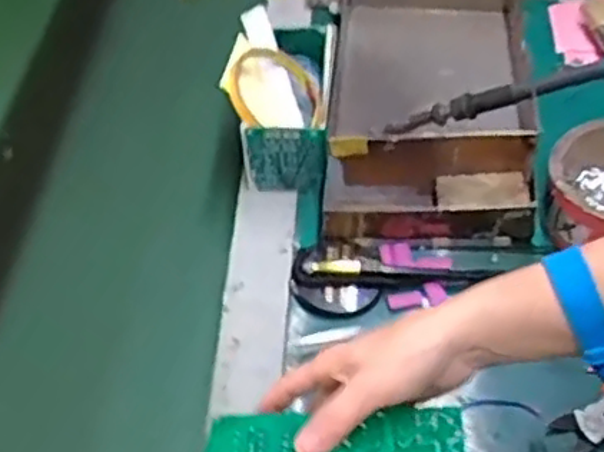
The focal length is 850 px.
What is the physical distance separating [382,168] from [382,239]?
0.188ft

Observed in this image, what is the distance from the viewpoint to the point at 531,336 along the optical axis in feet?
1.39

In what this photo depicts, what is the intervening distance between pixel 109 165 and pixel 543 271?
0.41 meters

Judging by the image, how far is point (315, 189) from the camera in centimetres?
68.3

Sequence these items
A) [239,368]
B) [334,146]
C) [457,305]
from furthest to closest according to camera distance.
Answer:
[334,146] > [239,368] > [457,305]

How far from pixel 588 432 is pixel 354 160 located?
0.882 ft

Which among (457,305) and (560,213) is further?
(560,213)

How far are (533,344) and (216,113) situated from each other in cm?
34.6

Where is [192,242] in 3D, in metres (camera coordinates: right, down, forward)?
(-0.085, 0.013, 0.660)

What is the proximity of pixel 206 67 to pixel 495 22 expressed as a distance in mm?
313

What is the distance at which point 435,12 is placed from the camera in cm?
86.1

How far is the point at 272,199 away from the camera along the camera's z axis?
699 mm

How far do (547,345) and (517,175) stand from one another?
24.8 centimetres

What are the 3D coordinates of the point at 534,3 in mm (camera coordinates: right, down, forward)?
(234, -223, 863)

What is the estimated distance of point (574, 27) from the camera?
836 millimetres

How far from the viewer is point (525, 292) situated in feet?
1.39

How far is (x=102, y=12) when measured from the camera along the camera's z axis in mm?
868

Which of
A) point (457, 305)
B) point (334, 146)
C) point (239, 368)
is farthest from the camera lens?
point (334, 146)

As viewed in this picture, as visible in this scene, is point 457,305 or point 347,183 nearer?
point 457,305

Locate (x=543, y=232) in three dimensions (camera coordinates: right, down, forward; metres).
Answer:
(0.188, 0.005, 0.658)

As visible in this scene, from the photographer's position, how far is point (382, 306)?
608 millimetres

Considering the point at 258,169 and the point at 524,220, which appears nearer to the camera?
the point at 524,220

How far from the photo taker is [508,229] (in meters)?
0.63
